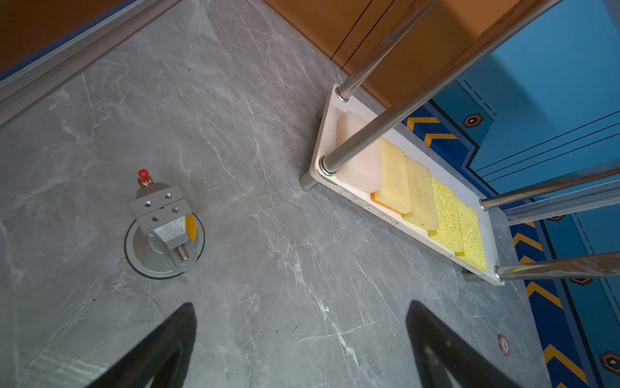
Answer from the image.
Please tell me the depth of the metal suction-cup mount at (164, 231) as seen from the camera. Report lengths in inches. approximately 6.8 in
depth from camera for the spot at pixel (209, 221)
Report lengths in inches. approximately 10.7 in
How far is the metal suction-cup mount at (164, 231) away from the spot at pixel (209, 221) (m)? approximately 0.098 m
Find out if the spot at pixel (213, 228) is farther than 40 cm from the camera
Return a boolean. false
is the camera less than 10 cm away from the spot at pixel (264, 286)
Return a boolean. false
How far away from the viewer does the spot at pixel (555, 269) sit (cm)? approximately 39.4 cm
